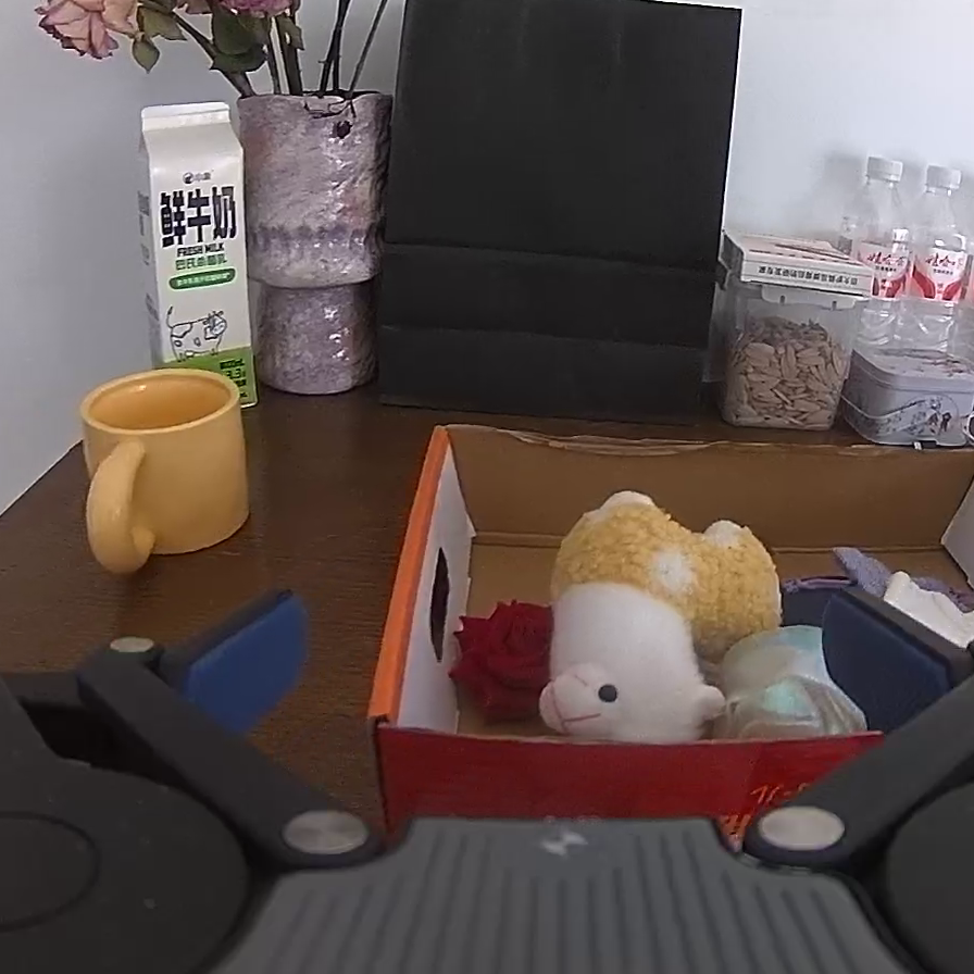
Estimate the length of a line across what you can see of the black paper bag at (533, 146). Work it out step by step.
Real size ~ 25.0 cm
Endpoints: (392, 135), (726, 163)
Size in the image = sqrt((726 - 392)**2 + (163 - 135)**2) = 335 px
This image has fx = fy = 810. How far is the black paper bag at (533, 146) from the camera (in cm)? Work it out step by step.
Distance = focal length * real size / size in the image = 810 * 25.0 / 335 = 60.4 cm
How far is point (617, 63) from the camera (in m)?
0.562
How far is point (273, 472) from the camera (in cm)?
51.2
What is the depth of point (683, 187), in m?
0.585
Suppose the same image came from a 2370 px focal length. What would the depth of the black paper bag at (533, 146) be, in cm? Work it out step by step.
Distance = focal length * real size / size in the image = 2370 * 25.0 / 335 = 176.9 cm
